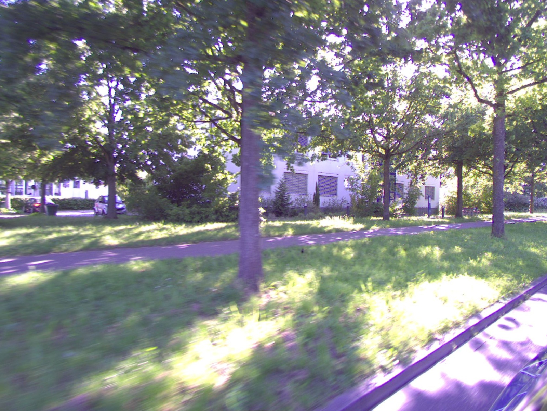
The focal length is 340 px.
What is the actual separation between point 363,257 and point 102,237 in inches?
284

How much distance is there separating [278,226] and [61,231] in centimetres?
769

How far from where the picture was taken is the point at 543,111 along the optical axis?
64.4ft

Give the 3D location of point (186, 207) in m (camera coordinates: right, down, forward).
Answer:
(-4.35, 0.11, 16.77)

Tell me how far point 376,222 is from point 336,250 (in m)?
10.8

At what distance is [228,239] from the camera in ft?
35.9

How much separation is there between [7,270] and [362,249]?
794 centimetres

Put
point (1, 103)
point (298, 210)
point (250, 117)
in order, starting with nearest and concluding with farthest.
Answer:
1. point (250, 117)
2. point (1, 103)
3. point (298, 210)

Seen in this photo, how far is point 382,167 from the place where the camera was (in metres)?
27.3

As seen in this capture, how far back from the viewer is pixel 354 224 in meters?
17.6

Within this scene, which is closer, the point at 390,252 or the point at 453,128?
the point at 390,252

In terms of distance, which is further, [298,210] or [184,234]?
[298,210]

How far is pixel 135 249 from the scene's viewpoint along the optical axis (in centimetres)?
848

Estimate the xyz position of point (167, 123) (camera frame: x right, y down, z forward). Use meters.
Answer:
(-3.34, -2.47, 10.49)

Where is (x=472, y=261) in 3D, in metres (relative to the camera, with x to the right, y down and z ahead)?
(4.46, 1.20, 7.84)

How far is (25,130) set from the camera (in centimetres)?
1525

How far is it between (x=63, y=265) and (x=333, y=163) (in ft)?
89.2

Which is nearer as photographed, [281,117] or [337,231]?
[281,117]

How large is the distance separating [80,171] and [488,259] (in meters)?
18.2

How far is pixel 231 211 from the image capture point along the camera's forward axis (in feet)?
57.2

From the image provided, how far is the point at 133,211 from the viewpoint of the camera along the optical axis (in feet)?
58.2

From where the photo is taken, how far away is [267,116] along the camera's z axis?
3586 mm

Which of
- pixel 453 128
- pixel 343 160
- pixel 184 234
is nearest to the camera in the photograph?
pixel 184 234
